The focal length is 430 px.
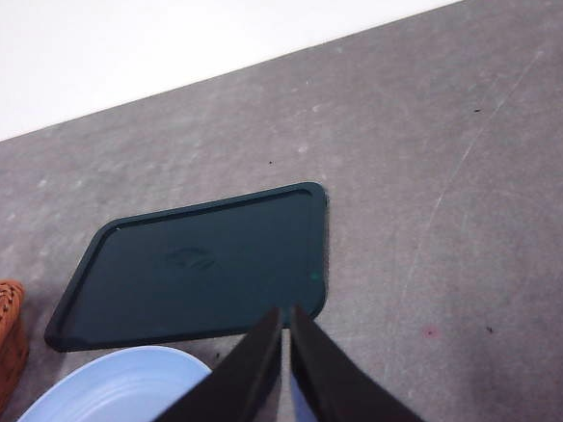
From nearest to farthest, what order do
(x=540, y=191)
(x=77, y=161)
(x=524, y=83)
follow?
1. (x=540, y=191)
2. (x=524, y=83)
3. (x=77, y=161)

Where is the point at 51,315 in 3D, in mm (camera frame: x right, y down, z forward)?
(-226, 103, 431)

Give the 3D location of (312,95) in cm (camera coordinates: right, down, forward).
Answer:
(4.2, -15.4, 58.3)

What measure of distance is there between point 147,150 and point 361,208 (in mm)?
354

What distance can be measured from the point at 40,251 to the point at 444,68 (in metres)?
0.53

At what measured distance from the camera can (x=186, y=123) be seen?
0.64m

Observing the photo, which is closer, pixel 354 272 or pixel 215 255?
pixel 354 272

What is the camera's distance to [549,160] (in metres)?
0.37

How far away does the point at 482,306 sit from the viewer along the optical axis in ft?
0.97

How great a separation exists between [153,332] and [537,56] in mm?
491

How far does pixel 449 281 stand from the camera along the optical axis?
317 mm

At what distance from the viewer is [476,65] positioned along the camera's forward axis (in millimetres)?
509

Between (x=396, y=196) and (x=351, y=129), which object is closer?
(x=396, y=196)

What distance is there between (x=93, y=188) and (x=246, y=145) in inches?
8.72

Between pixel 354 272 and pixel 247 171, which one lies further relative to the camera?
pixel 247 171

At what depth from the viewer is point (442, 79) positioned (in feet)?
1.68

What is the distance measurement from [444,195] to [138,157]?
16.57 inches

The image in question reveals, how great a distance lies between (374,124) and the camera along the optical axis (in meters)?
0.49

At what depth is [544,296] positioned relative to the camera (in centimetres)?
28.7

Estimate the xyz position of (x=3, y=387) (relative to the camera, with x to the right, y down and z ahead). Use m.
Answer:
(-0.231, 0.147, 0.362)

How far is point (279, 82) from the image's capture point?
64.6 cm

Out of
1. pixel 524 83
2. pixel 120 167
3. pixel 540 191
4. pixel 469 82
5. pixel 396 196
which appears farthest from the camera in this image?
pixel 120 167

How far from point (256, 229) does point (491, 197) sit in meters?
0.21
